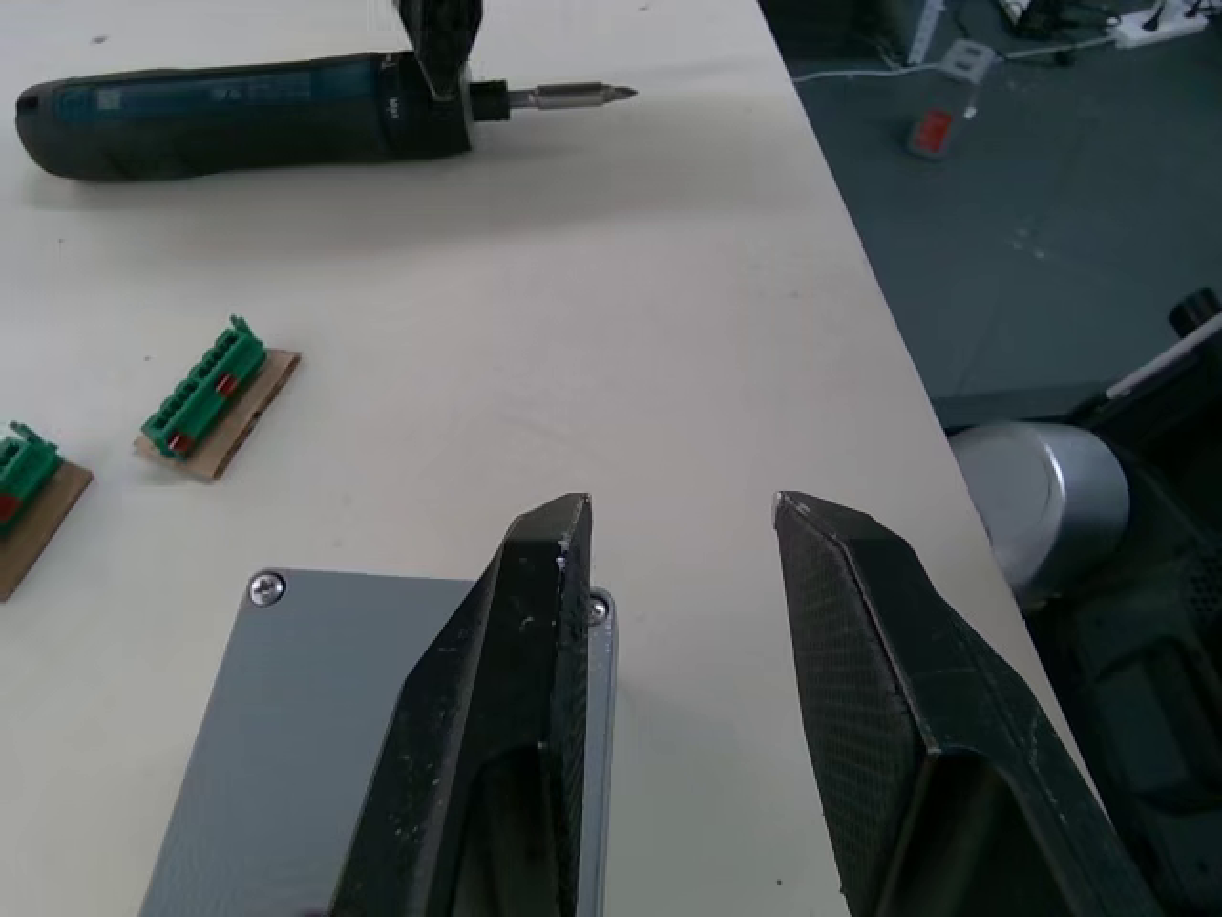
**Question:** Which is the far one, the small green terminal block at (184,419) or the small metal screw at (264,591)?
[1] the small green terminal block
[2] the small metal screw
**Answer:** 1

